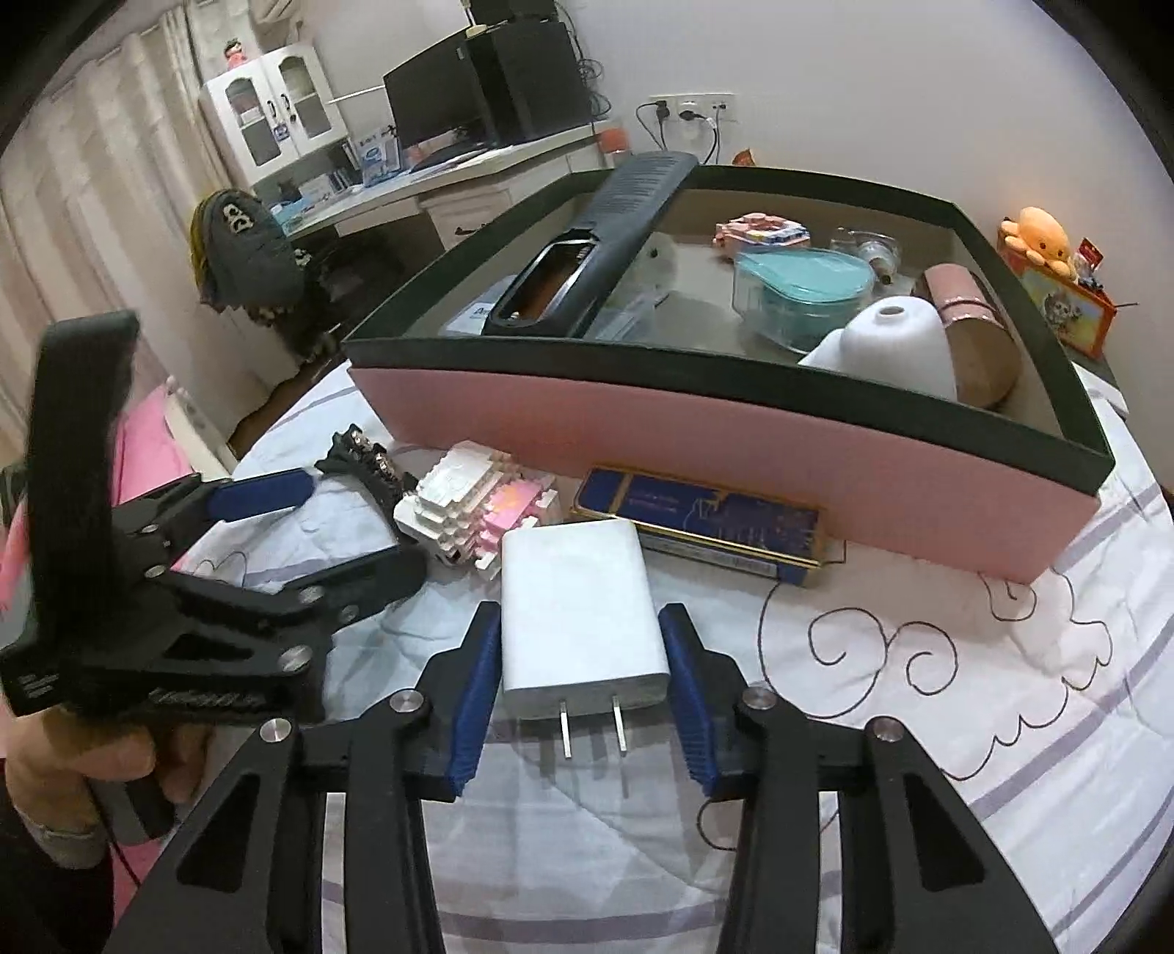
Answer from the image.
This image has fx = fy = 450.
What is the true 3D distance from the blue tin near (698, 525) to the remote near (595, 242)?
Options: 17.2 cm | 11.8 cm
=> 11.8 cm
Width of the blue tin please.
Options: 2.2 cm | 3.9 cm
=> 2.2 cm
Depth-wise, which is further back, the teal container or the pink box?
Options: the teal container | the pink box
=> the teal container
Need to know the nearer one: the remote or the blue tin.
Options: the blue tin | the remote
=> the blue tin
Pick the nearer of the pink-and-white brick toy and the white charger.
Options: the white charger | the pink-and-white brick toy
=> the white charger
